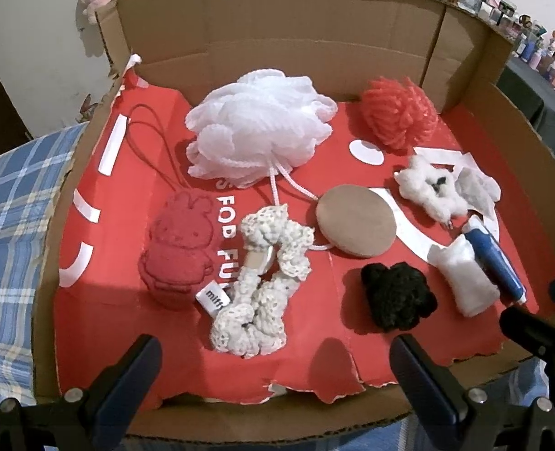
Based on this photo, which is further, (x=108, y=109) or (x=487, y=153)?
(x=487, y=153)

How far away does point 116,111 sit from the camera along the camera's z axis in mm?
173

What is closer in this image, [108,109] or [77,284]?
[77,284]

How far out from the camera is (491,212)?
0.190 metres

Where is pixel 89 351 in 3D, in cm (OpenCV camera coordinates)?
(-9.4, 6.0, 10.5)

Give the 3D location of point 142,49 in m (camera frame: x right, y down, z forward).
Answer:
(-0.113, -0.155, 0.184)

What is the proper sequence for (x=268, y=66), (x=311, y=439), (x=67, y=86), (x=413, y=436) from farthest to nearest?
1. (x=67, y=86)
2. (x=268, y=66)
3. (x=413, y=436)
4. (x=311, y=439)

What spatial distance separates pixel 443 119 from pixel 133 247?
33.9 cm

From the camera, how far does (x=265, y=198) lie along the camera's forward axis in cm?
19.1

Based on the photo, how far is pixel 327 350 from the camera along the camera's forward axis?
13.6cm

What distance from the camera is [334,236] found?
0.535 feet

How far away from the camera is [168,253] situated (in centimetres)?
13.6

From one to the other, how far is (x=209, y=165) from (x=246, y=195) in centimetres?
3.5

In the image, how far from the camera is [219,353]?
0.438ft

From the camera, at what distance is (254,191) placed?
196mm

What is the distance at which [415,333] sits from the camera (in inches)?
5.63

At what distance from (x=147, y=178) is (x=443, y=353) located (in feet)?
0.730

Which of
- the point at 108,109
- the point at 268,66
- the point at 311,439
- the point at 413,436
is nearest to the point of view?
the point at 311,439

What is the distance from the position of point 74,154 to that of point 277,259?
0.132 metres

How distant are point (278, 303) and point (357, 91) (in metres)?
0.229

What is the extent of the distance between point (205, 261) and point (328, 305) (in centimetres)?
7.2

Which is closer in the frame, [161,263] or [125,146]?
[161,263]

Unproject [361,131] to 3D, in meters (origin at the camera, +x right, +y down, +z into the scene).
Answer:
(0.076, -0.088, 0.240)
